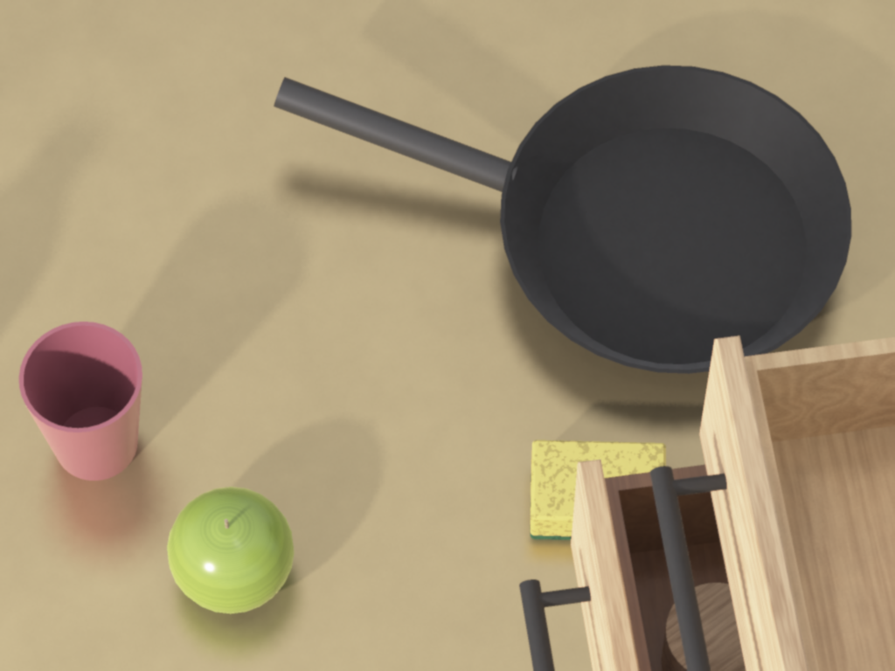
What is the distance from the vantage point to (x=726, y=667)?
166.9 cm

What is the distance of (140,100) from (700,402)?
0.457 m

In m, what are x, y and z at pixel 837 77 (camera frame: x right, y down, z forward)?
(0.278, -0.184, 2.320)

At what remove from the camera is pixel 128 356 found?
2.119 metres

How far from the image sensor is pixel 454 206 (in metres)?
2.273

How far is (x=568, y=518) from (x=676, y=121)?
0.327 meters

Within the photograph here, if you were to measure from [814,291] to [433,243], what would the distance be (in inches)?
10.44

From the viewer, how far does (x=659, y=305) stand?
2233 millimetres

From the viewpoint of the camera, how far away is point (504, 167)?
2235 mm

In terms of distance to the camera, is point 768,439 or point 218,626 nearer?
point 768,439

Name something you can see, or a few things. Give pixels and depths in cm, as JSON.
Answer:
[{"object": "pan", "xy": [651, 210], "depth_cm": 226.7}]

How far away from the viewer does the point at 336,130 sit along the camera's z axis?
7.548 feet

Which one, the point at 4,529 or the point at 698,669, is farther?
the point at 4,529

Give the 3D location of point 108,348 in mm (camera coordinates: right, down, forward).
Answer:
(-222, 8, 2133)

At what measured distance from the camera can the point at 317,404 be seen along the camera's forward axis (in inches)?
86.80

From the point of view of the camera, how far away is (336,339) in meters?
2.227

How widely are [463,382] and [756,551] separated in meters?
0.724
